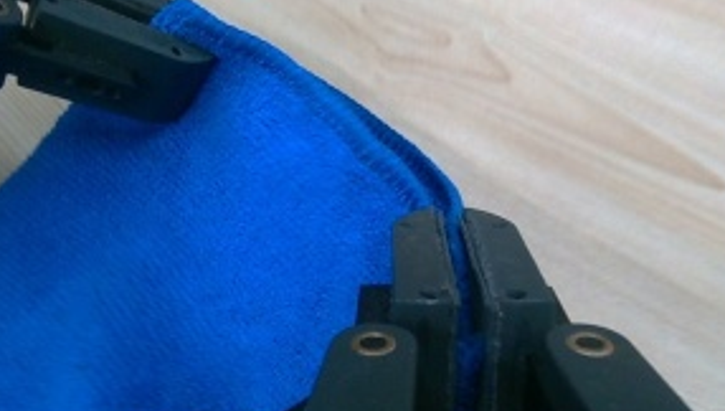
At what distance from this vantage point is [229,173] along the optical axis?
136mm

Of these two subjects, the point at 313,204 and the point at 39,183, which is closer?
the point at 313,204

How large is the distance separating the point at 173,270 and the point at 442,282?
83 mm

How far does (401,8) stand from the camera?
20.0 cm

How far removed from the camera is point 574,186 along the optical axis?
0.515 feet

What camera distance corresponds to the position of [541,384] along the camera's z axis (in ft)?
0.223

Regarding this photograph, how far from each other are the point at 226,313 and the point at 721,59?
0.170 metres

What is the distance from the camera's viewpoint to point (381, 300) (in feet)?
0.284

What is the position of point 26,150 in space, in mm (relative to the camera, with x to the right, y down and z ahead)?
(-110, -18, 190)

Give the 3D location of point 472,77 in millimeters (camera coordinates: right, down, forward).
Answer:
(37, -42, 181)

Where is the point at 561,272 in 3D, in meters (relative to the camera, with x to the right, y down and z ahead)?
(0.054, 0.018, 0.145)

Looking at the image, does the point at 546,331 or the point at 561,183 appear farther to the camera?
the point at 561,183

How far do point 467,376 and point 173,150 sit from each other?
3.95 inches

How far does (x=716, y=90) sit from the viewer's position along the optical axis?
166 millimetres

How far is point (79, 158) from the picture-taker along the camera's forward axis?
0.151m

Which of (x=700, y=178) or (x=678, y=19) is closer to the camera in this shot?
(x=700, y=178)

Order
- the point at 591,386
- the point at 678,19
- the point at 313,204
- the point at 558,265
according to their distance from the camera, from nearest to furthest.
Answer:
the point at 591,386, the point at 313,204, the point at 558,265, the point at 678,19

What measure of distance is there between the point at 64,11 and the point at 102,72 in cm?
1.5

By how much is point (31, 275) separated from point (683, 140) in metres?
0.183

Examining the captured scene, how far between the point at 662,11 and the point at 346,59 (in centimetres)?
11.1

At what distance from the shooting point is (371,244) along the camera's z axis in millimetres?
114

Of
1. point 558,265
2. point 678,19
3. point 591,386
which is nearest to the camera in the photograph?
point 591,386

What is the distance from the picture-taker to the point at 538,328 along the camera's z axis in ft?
0.241
